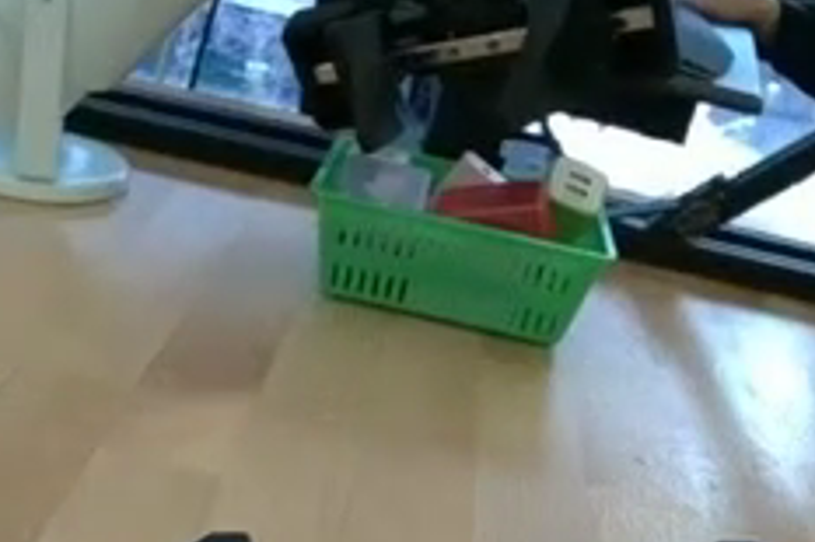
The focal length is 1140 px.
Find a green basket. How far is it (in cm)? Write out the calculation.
Position in the image: (410, 260)
Endpoints: (319, 210), (586, 294)
Size in the image = √((586 − 319)² + (294 − 210)²) = 280 px
True size ≈ 14.0 cm
Depth = focal length × true size / size in the image = 1140 × 14.0 / 280 = 57.0 cm
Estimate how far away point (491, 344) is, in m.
0.574
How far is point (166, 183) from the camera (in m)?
0.690
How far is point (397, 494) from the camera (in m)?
0.428
